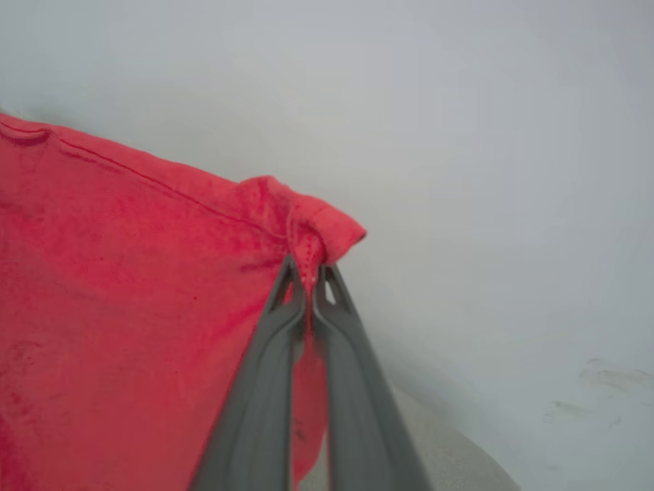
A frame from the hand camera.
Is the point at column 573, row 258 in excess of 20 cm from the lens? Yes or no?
yes
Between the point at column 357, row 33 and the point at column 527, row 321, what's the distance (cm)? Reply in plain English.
That's roughly 40.5 cm.
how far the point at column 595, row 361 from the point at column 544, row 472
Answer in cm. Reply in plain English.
My estimate is 30.1 cm.
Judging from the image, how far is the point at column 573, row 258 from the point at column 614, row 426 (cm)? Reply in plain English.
Somewhere around 29.2 cm.
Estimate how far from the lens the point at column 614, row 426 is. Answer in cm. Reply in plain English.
It's about 47.5 cm away.
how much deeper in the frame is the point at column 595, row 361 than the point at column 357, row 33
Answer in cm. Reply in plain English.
Looks like 9.1 cm.
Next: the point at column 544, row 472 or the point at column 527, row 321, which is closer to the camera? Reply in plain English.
The point at column 527, row 321, by the look of it.
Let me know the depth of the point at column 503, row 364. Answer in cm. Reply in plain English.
That's 50.0 cm.
